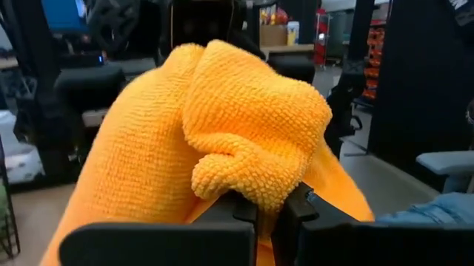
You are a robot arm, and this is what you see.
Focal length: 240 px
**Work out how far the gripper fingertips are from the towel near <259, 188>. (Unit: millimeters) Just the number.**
37

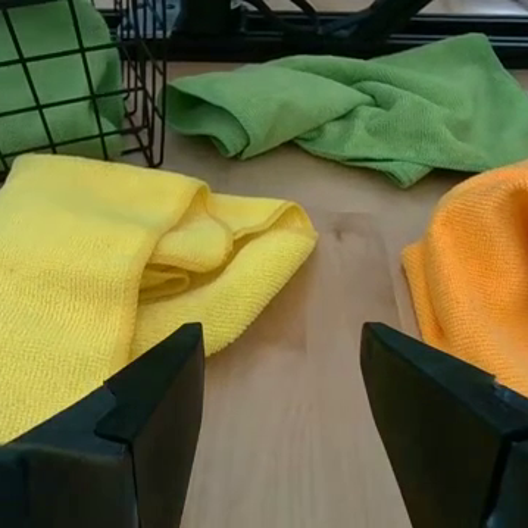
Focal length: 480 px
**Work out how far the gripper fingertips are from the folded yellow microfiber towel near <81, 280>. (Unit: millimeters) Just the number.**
122

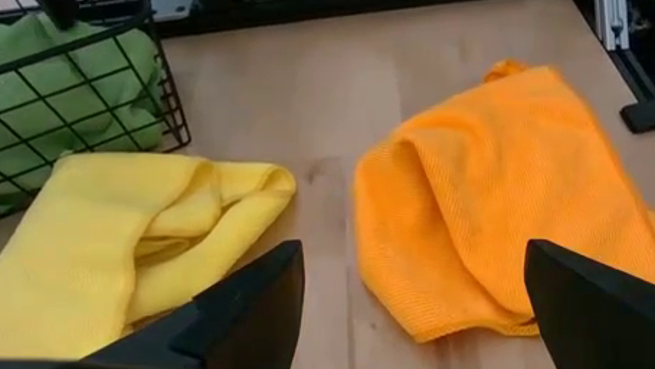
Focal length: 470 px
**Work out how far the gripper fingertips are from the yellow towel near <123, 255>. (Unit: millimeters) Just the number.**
228

